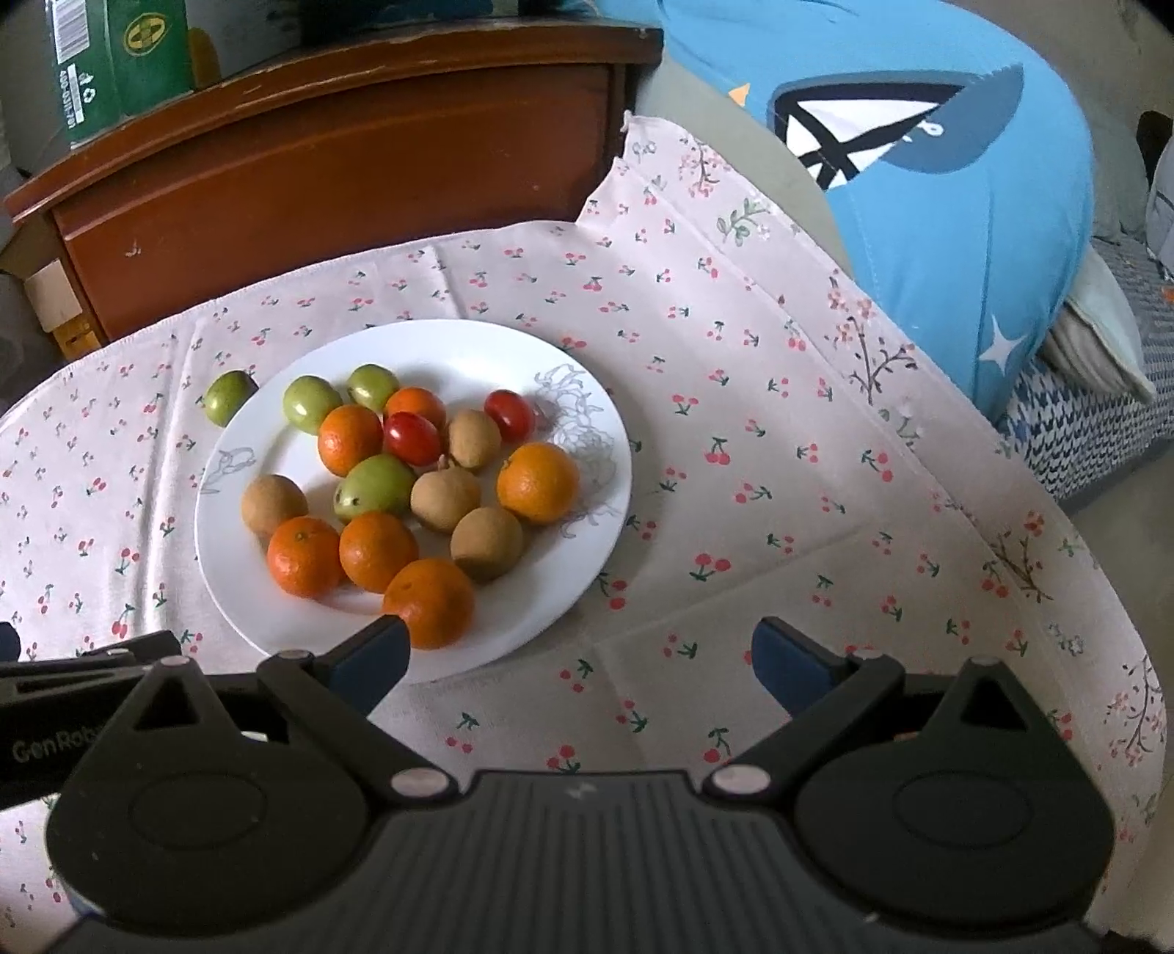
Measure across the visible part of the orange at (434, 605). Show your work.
True size ≈ 3.0 cm
Edges: (403, 569), (460, 636)
Size in the image = sqrt((460 - 403)^2 + (636 - 569)^2) = 88 px
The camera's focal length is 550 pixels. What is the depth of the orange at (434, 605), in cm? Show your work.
Depth = focal length * true size / size in the image = 550 * 3.0 / 88 = 18.8 cm
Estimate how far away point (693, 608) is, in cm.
20.8
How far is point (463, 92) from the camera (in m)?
0.286
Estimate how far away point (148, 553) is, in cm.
20.9
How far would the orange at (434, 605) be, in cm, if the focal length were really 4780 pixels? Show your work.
Depth = focal length * true size / size in the image = 4780 * 3.0 / 88 = 163.0 cm
